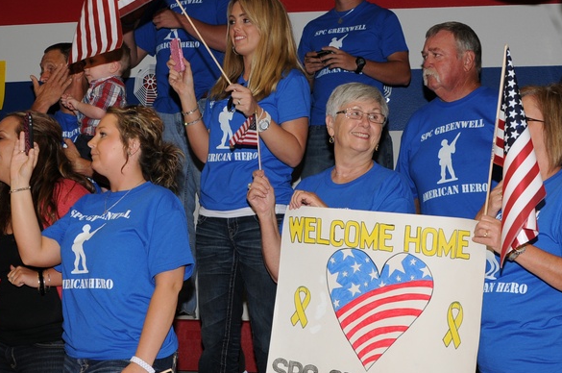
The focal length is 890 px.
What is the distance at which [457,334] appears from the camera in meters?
3.23

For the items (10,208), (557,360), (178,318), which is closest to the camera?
(557,360)

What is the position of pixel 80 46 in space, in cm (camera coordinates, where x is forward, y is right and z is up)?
(427, -96, 67)

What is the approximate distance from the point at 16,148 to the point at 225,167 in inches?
39.9

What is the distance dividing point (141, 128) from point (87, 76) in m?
1.88

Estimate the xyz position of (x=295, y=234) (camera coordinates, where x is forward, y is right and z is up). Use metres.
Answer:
(3.56, 0.06, -0.19)

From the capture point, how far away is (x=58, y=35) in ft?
22.0

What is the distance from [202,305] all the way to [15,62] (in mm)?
3423

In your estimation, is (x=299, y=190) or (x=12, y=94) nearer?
(x=299, y=190)

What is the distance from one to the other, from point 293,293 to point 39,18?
13.3ft

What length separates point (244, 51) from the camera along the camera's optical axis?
4217 mm

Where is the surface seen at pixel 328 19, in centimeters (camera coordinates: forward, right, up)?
(574, 30, 107)

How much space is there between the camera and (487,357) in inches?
129

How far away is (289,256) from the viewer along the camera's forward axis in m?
3.58

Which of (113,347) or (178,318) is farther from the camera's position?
(178,318)

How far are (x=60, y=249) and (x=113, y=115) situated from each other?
588 millimetres

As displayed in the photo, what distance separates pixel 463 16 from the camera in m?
6.14

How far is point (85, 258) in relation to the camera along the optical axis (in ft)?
11.0

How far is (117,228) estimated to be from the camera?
3.36 m

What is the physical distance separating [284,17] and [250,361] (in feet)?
7.69

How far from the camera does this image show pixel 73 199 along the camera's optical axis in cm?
387

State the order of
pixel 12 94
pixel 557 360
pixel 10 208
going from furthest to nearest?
pixel 12 94 > pixel 10 208 > pixel 557 360
